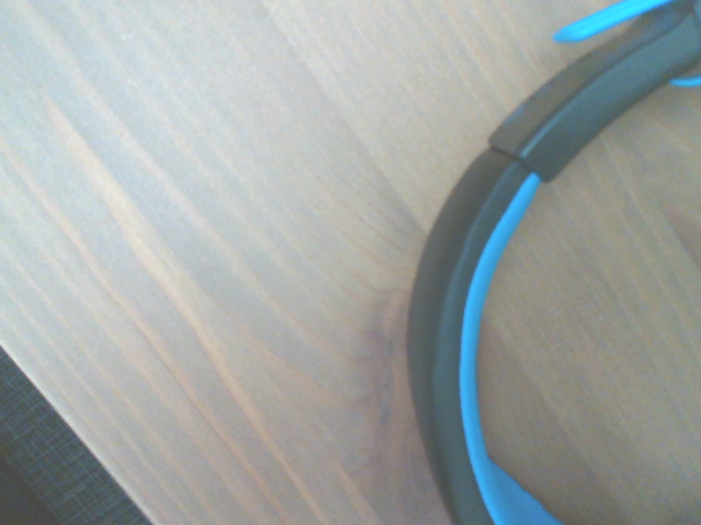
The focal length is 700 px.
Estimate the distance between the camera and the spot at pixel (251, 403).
6.2 inches

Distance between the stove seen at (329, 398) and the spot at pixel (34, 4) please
can't see any stove

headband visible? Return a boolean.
true

